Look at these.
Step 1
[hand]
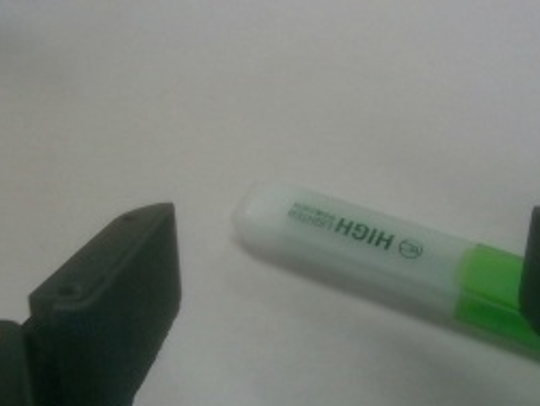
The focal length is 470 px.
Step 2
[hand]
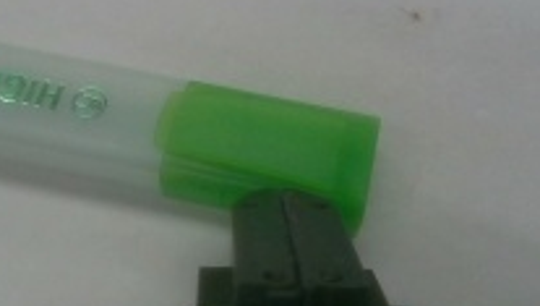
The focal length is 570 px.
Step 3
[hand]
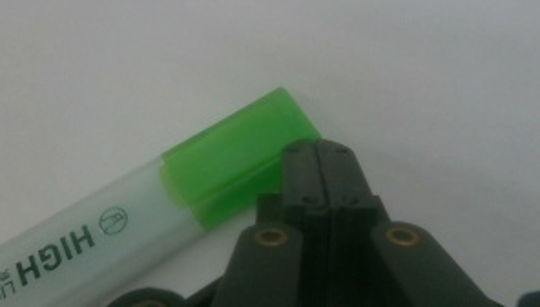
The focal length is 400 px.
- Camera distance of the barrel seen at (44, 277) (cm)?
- The estimated depth of the barrel seen at (44, 277) from the camera is 10.6 cm.
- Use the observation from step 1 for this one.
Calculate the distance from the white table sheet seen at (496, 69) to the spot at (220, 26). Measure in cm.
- The distance of the white table sheet seen at (496, 69) from the spot at (220, 26) is about 14.9 cm.
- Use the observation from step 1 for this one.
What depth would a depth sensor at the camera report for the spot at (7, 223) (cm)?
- The spot at (7, 223) appears at a camera distance of 21.1 cm.
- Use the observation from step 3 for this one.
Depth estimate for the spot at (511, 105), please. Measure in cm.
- The range from the camera to the spot at (511, 105) is 12.2 cm.
